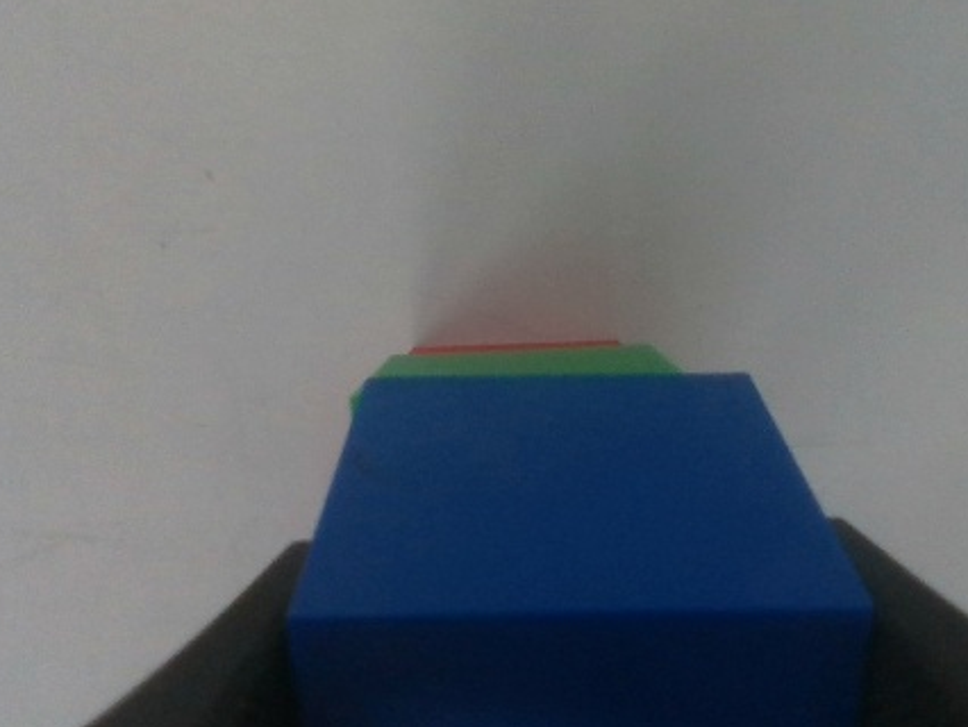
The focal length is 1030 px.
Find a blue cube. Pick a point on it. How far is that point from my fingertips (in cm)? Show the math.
Where the fingertips would meet: at (588, 602), depth: about 11.9 cm
Blue cube: at (582, 596), depth: about 10.2 cm
Forward = object depth - fingertip depth = 10.2 - 11.9 = -1.7 cm
Right of the fingertips: about -0.1 cm
Down from the fingertips: about -0.5 cm
Distance = sqrt(forward^2 + right^2 + down^2) = sqrt((-1.7)^2 + (-0.1)^2 + (-0.5)^2) = 1.8 cm
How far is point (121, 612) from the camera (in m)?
0.25
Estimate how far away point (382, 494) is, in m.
0.12
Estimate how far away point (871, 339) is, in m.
0.25
